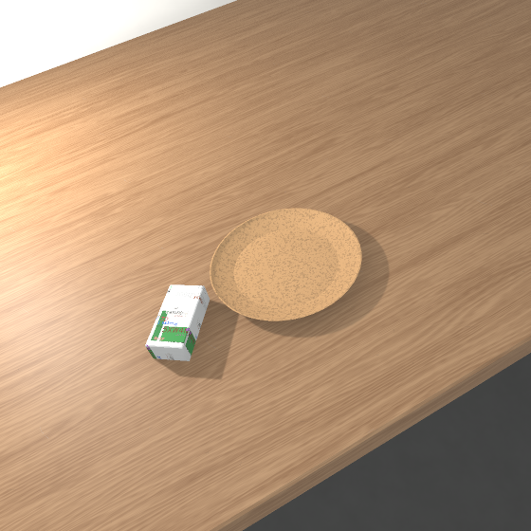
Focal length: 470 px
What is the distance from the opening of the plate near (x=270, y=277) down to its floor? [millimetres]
10 mm
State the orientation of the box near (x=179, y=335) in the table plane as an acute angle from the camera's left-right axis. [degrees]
79 deg
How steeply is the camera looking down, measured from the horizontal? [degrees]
46 deg
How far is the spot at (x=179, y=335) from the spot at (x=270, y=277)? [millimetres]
107 mm
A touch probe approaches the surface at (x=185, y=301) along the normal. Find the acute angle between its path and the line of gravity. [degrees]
0 deg
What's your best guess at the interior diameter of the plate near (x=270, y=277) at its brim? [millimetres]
147 mm
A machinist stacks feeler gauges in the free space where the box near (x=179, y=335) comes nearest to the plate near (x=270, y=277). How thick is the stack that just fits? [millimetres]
7 mm
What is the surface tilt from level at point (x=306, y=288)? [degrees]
0 deg
